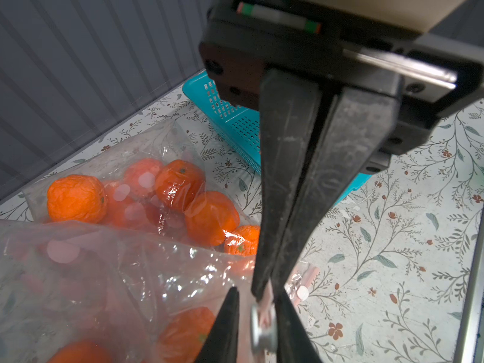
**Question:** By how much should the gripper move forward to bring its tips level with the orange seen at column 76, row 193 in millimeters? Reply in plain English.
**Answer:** 151 mm along the approach axis.

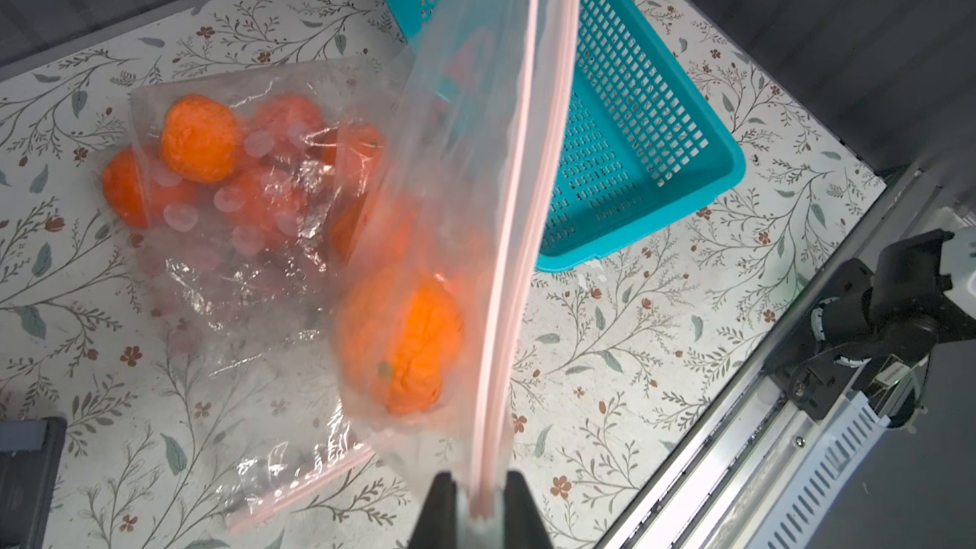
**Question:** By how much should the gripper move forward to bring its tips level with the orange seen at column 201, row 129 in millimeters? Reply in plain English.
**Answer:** 293 mm along the approach axis.

